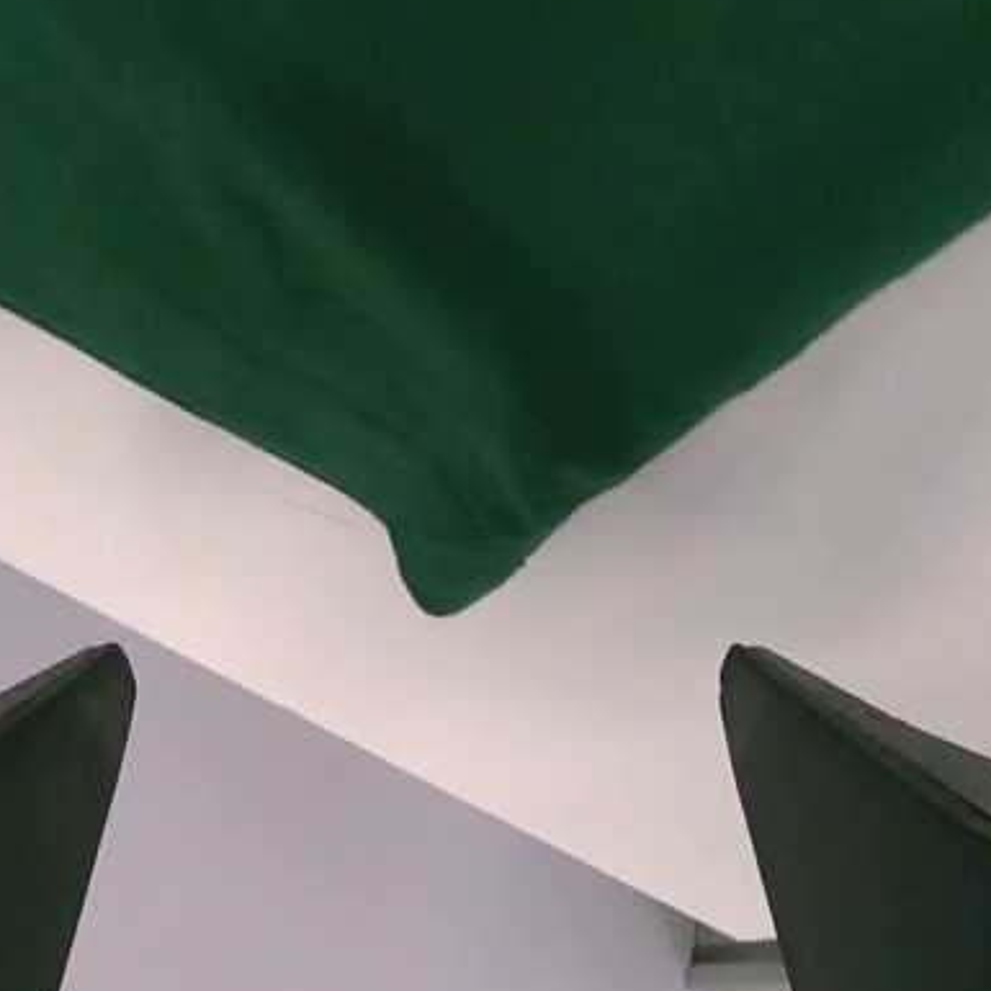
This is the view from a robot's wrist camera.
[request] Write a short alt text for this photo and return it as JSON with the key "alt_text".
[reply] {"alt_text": "A gripper's two dark fingers near a piece of fabric lying on a pale flat surface"}
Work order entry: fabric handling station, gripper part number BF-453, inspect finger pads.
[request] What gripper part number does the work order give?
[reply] The work order gives the gripper part number as BF-453.
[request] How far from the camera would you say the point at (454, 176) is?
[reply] Approximately 5.2 inches.
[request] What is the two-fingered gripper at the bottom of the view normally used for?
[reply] It is normally used for grasping and moving objects.
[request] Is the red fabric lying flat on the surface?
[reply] The fabric is green, not red.
